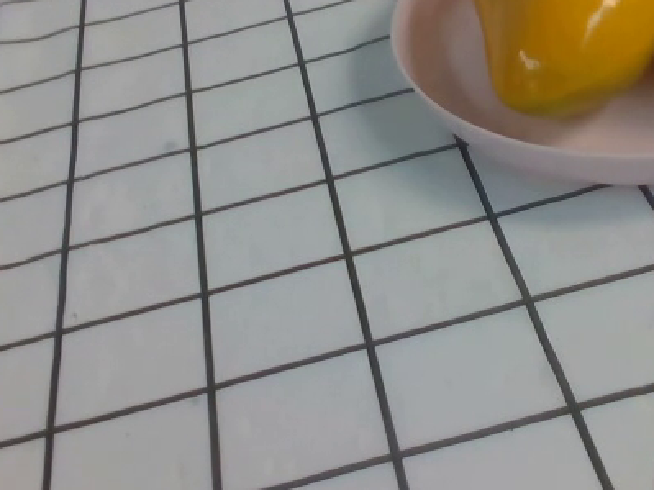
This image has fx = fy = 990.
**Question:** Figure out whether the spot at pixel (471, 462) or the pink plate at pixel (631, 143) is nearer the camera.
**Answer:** Of the pink plate at pixel (631, 143) and the spot at pixel (471, 462), the shallower in depth is the spot at pixel (471, 462).

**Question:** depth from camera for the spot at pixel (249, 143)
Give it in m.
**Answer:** Seen from the camera, the spot at pixel (249, 143) lies at a depth of 0.379 m.

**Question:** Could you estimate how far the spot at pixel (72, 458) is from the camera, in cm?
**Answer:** In this image, the depth of the spot at pixel (72, 458) is roughly 29.0 cm.

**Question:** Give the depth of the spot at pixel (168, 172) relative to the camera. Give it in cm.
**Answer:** The camera is separated from the spot at pixel (168, 172) by 37.7 cm.

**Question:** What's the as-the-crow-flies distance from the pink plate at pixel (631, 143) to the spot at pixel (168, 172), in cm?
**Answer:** The spot at pixel (168, 172) lies at a distance from the pink plate at pixel (631, 143) of about 17.0 cm.

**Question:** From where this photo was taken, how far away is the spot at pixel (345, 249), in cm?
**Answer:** The distance between the lens and the spot at pixel (345, 249) is 32.5 cm.

